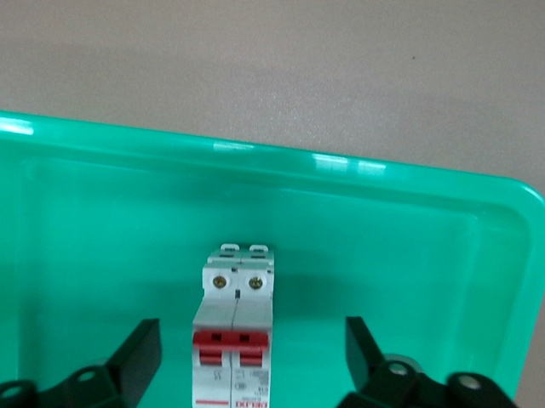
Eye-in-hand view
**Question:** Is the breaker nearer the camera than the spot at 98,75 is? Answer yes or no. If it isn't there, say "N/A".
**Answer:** yes

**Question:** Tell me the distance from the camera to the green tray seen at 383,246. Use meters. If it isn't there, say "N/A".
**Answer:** 0.20 m

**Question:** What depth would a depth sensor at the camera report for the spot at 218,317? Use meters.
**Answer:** 0.15 m

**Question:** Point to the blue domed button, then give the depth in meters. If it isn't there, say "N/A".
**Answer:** N/A

